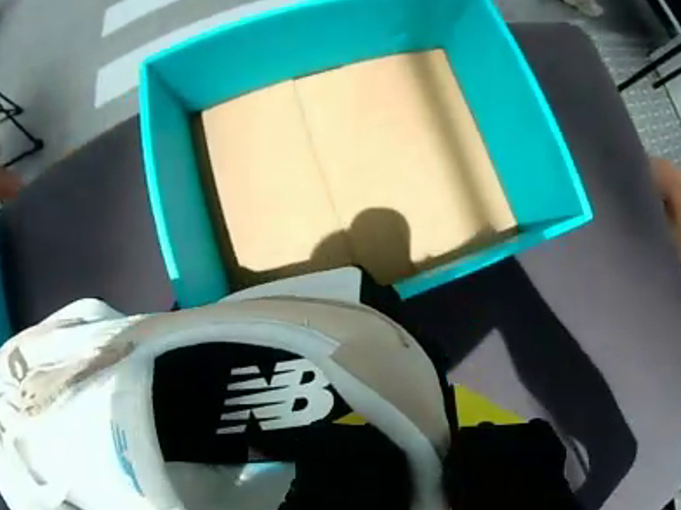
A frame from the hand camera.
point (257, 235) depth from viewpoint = 41.4 cm.
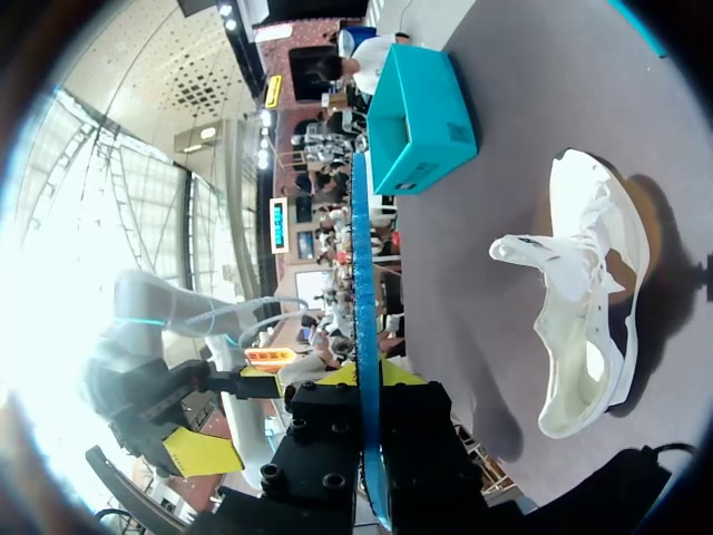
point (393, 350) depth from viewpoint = 264.8 cm.
